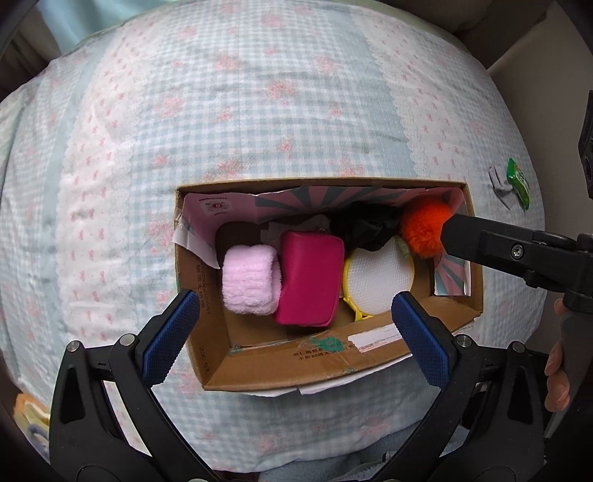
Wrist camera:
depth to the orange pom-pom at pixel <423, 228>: 23.4 cm
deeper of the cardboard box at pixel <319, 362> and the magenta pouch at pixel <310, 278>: the magenta pouch
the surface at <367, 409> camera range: 25.1 cm
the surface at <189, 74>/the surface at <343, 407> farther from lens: the surface at <189, 74>
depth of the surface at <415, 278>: 28.7 cm
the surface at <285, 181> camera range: 18.5 cm
